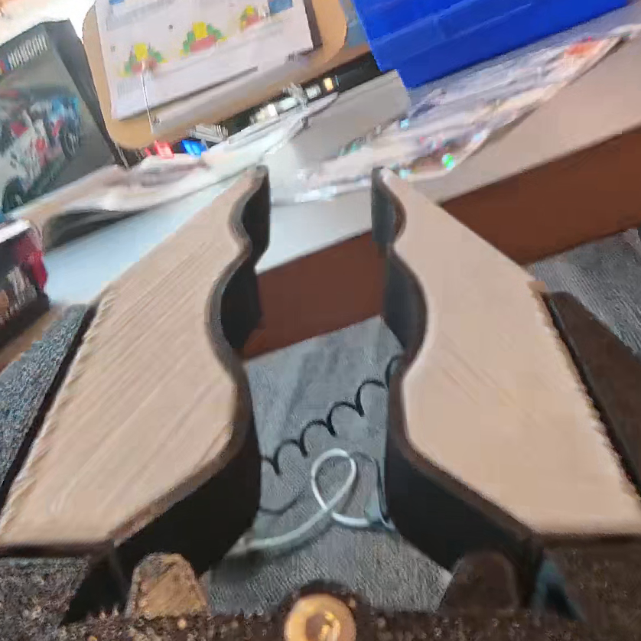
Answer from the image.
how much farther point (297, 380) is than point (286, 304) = 1477mm.
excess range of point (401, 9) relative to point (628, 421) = 495mm.
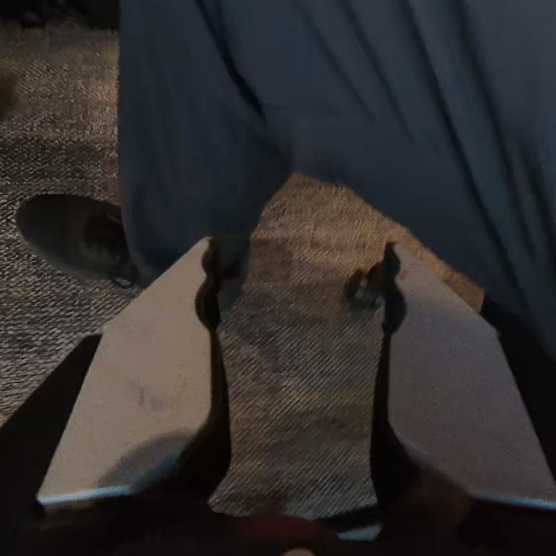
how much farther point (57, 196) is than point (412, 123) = 439mm.
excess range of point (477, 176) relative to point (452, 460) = 70mm.
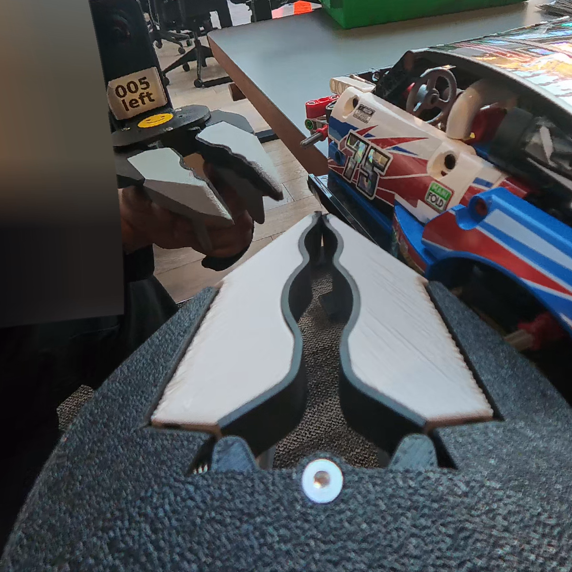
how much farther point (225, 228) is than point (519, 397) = 189mm.
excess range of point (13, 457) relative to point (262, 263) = 291mm.
